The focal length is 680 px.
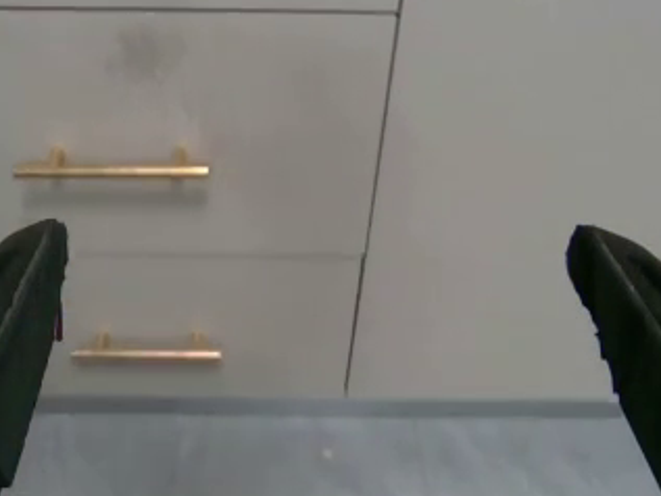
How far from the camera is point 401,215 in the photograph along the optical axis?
59.2 centimetres

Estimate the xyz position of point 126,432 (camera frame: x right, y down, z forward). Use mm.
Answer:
(-253, 228, 820)

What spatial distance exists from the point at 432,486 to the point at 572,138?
438 millimetres

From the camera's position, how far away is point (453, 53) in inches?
19.28

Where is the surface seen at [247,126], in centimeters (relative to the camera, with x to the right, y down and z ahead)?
(-6.4, -9.2, 51.3)

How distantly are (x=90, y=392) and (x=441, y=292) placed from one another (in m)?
0.41

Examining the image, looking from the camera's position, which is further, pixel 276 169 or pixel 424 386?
pixel 424 386

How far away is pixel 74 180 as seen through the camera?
53.5 cm

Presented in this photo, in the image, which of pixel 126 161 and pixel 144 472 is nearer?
pixel 126 161

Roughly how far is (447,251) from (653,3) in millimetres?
252

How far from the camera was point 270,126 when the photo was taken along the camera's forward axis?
515 millimetres

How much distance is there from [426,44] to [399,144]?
8.5 centimetres

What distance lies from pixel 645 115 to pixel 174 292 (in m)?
0.42

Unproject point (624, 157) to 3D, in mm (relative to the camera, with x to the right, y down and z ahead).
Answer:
(234, -73, 569)

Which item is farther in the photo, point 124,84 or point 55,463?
point 55,463

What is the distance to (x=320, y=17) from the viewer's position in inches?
18.10

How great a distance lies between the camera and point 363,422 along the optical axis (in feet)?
2.79

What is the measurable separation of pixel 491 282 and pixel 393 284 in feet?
0.31

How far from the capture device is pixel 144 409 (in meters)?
0.84

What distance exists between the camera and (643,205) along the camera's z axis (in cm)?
60.9

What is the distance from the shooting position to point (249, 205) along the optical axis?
0.57m
